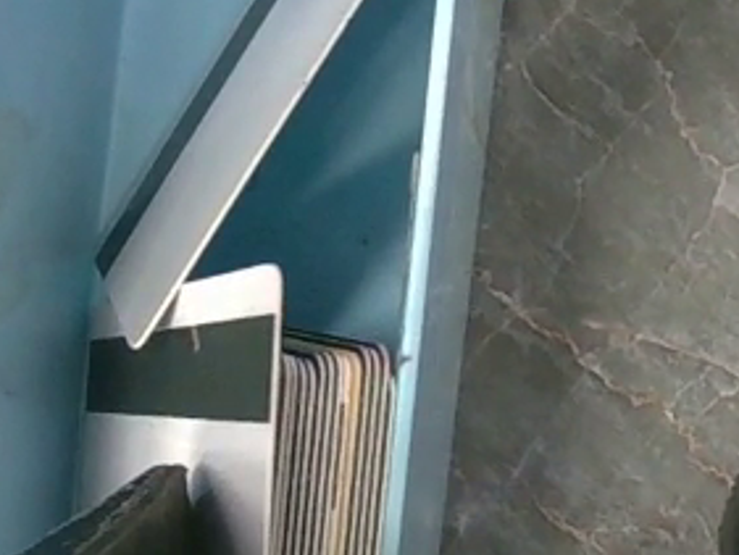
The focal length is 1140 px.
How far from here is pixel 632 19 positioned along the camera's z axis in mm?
199

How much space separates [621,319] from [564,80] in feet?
0.143

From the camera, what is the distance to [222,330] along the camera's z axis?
0.154m

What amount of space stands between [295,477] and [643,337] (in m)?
0.086

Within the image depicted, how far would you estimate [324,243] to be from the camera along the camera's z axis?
21.0 centimetres

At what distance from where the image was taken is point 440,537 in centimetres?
20.0

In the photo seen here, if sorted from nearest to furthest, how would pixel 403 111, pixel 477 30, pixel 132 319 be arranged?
pixel 477 30 < pixel 132 319 < pixel 403 111

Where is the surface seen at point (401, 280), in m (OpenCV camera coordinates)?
(0.006, 0.001, 0.206)

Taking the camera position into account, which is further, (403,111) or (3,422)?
(403,111)

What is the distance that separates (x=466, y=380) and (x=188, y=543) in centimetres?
7.8

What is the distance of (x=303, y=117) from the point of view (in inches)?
8.32

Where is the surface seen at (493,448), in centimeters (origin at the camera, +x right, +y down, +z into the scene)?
(2.3, 3.1, 20.2)

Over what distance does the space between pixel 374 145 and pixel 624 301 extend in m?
0.053

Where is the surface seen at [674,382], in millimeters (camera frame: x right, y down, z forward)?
(54, 19, 196)

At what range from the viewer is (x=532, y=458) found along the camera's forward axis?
0.659 ft

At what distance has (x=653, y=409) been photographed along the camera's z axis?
196mm

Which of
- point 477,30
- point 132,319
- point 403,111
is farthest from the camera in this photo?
point 403,111

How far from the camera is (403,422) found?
5.26 inches

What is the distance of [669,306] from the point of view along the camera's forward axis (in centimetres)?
19.6

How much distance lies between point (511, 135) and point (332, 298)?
44 mm

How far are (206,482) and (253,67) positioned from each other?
0.243ft

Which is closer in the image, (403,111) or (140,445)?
(140,445)
